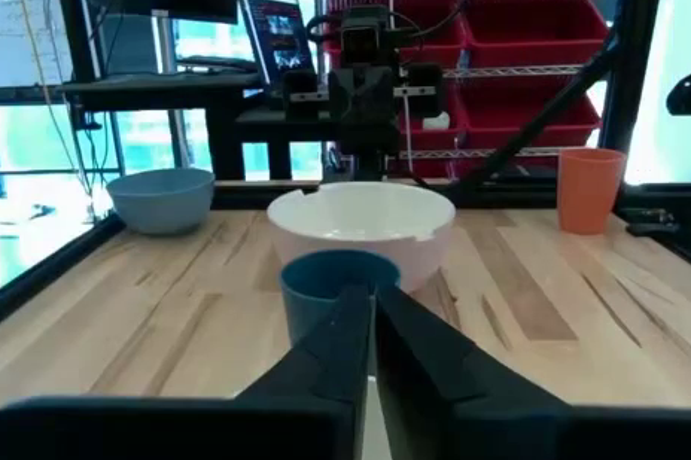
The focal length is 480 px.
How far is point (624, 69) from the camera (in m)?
0.685
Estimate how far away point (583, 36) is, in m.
2.171
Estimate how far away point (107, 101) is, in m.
1.126
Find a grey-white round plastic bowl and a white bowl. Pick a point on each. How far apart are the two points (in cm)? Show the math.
Grey-white round plastic bowl: at (163, 195), depth ≈ 62.9 cm
White bowl: at (387, 218), depth ≈ 54.1 cm
Difference across the image ≈ 28.3 cm
Depth difference = 62.9 − 54.1 = 8.8 cm
Total distance = √(difference across the image² + depth difference²) = √(28.3² + 8.8²) = 29.6 cm
